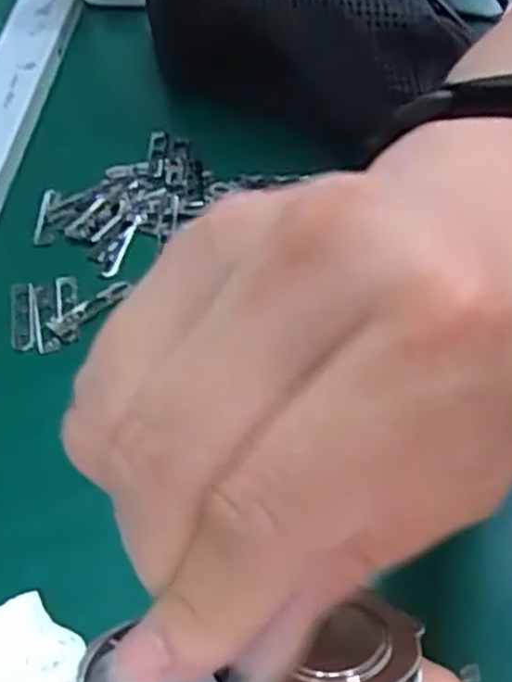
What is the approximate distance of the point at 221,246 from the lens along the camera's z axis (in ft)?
0.415

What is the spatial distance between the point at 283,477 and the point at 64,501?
0.207 m

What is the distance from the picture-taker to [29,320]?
366mm

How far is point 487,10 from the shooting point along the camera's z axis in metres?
0.515

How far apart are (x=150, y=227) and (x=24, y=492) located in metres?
0.161

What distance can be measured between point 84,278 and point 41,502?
12.9cm

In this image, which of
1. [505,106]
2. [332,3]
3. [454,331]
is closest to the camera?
[454,331]

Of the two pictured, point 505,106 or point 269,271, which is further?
point 505,106

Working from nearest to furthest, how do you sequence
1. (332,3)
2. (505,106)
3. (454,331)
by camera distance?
(454,331) < (505,106) < (332,3)

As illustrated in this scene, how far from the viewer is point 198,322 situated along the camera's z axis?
0.405 feet

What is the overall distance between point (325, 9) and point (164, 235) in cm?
12.7

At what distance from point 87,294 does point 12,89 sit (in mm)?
199

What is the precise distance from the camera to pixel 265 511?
10.6cm

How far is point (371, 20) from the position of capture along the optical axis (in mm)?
377

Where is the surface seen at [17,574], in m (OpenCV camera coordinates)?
(-0.087, 0.086, 0.265)

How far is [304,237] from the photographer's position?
114mm

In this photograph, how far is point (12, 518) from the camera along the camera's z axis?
0.289 meters

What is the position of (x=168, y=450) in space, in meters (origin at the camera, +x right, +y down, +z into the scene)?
(-0.013, 0.017, 0.113)

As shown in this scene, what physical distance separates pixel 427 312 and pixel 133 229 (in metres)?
0.313

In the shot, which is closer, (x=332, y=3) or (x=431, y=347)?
(x=431, y=347)

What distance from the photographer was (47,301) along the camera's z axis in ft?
1.224

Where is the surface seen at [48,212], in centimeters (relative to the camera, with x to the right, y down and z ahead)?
(-10.7, -6.2, 42.0)
